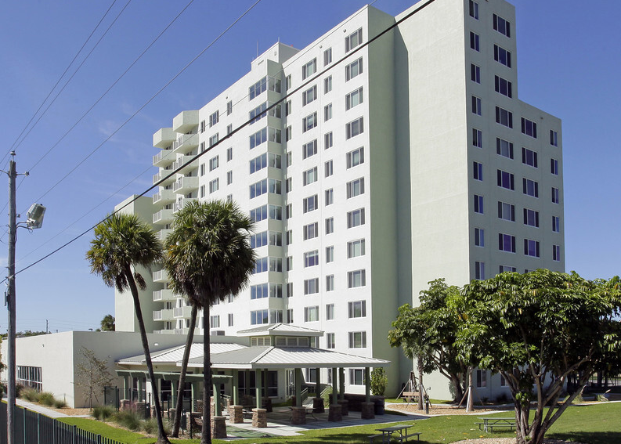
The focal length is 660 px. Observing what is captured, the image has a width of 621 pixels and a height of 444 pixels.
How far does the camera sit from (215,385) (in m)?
29.7

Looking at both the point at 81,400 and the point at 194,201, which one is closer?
the point at 194,201

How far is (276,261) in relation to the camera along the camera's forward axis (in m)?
59.2

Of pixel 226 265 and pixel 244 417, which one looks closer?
pixel 226 265

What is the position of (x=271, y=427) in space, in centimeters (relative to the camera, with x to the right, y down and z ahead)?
(-180, 947, 3045)

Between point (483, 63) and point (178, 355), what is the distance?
100 ft

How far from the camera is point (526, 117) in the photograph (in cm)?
5293

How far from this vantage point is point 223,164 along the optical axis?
227ft

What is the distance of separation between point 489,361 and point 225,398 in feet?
69.3

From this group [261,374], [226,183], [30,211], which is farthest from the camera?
[226,183]

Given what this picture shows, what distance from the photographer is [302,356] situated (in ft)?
110

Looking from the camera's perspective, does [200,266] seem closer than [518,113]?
Yes

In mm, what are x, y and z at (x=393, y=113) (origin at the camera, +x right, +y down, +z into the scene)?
(6601, -8588, 52385)

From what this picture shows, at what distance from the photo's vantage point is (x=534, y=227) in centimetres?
5225

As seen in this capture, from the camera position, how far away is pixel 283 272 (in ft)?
195

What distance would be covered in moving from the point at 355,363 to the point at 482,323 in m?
14.9

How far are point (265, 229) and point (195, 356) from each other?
76.0 ft

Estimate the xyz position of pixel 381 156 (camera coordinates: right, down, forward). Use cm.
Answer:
(555, -512, 5125)

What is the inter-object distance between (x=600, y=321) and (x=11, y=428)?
642 inches

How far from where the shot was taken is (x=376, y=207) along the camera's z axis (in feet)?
165

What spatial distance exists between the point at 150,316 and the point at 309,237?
31.7 m

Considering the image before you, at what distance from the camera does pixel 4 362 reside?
209ft

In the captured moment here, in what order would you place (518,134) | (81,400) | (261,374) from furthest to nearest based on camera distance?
(518,134)
(81,400)
(261,374)
